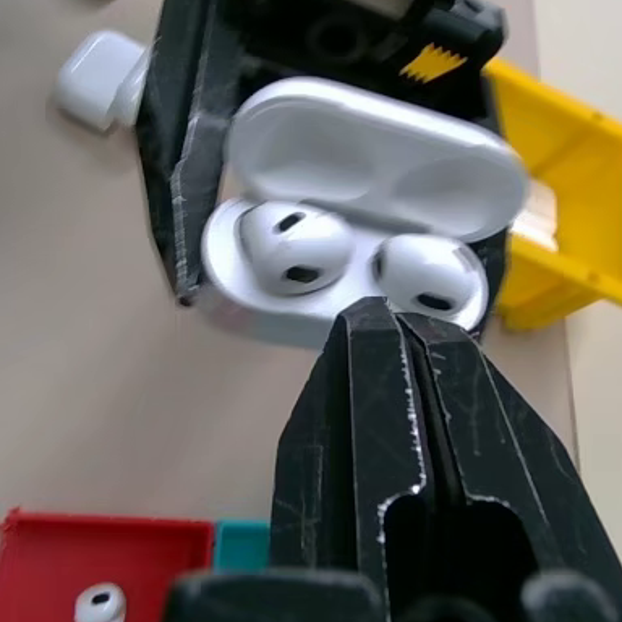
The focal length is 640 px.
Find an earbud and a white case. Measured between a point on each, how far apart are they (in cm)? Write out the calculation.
Earbud: pixel (297, 245), depth ≈ 9.8 cm
White case: pixel (391, 164), depth ≈ 10.6 cm
Gap across the image ≈ 2.0 cm
Depth gap = 10.6 - 9.8 = 0.8 cm
Total distance = √(gap across the image² + depth gap²) = √(2.0² + 0.8²) = 2.2 cm
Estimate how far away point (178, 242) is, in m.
0.103
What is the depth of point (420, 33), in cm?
13.4
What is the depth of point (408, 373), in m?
0.071
